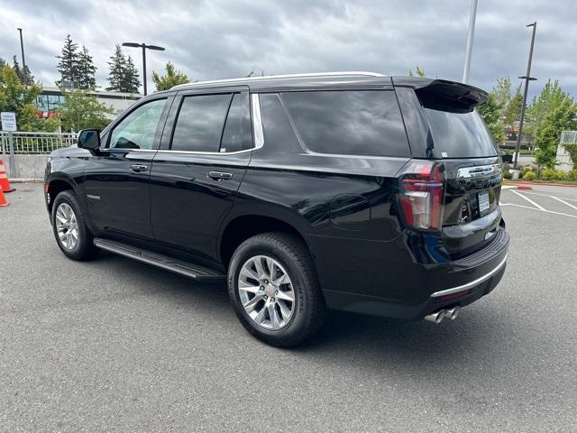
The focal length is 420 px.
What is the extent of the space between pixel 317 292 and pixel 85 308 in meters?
2.19

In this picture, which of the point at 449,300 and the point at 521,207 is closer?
the point at 449,300

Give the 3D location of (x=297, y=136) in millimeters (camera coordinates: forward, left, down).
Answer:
(2961, -61, -568)

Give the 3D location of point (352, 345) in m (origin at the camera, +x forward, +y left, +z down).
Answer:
(3.22, -0.50, 0.99)

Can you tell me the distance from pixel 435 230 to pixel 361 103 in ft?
3.13

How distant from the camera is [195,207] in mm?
3447

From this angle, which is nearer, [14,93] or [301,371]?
[301,371]

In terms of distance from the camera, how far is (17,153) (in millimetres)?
12438

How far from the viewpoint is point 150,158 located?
382cm

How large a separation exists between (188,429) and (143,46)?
1942 centimetres

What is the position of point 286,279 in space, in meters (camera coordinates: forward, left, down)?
(2.98, 0.02, 0.45)

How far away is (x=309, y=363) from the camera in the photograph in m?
2.94

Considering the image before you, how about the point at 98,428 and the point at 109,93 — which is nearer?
the point at 98,428

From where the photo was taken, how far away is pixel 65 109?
945 inches

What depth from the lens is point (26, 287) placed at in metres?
4.14

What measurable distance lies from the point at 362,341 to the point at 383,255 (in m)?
1.06

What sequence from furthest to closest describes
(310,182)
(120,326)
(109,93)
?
(109,93) > (120,326) > (310,182)

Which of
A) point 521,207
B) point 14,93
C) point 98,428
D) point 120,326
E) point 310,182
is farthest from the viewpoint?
point 14,93

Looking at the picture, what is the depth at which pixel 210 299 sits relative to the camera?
13.2 feet

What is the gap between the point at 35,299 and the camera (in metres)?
3.85

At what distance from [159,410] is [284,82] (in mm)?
2377

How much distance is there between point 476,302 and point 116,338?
3289 millimetres

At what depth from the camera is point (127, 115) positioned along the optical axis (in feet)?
14.1
